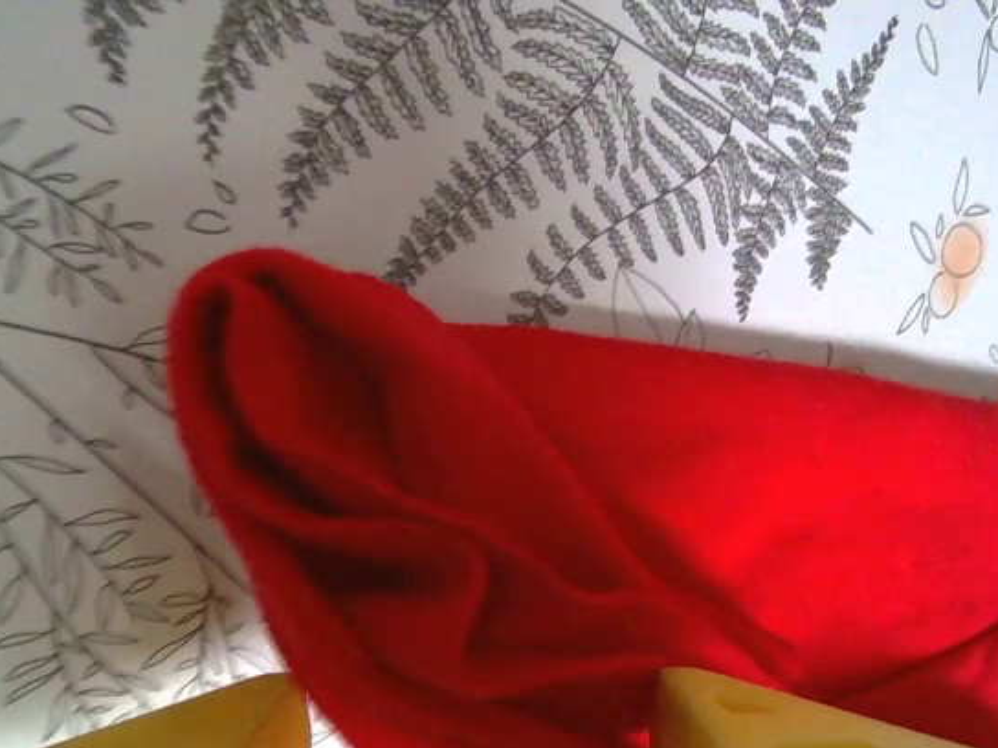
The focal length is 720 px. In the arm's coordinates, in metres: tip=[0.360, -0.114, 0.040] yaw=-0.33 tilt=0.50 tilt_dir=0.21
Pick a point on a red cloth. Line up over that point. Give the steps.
Red cloth: at (490, 523)
Spot straight below the gripper: (475, 696)
Gap right in the picture ~ 0.006 m
Gap up in the picture ~ 0.020 m
Picture right, in the arm's axes = (cos(yaw), sin(yaw)) = (cos(-0.33), sin(-0.33)) = (0.946, -0.324)
Picture up, in the arm's axes = (-sin(yaw), cos(yaw)) = (0.324, 0.946)
Move = gap right * picture right + gap up * picture up = 0.006 * (0.946, -0.324) + 0.020 * (0.324, 0.946) = (0.012, 0.017) m
Target = tip + move = (0.360, -0.114) + (0.012, 0.017) = (0.372, -0.097) m
Distance to move = sqrt(0.012**2 + 0.017**2) = 0.021 m
Already lined up (within 0.02 m)? 0.021 >= 0.02, so no
